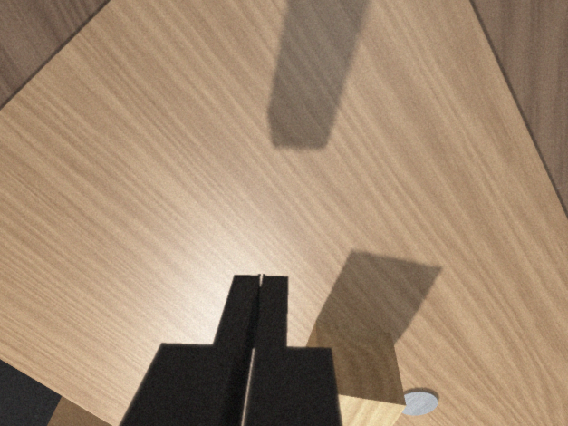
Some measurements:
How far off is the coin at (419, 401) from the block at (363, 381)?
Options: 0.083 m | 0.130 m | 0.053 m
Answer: 0.083 m
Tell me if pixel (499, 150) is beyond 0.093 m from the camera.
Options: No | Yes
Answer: Yes
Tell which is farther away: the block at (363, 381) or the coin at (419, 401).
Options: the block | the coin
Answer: the coin
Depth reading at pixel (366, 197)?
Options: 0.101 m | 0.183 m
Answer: 0.183 m
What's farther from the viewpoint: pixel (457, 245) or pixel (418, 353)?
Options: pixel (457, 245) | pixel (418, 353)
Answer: pixel (418, 353)
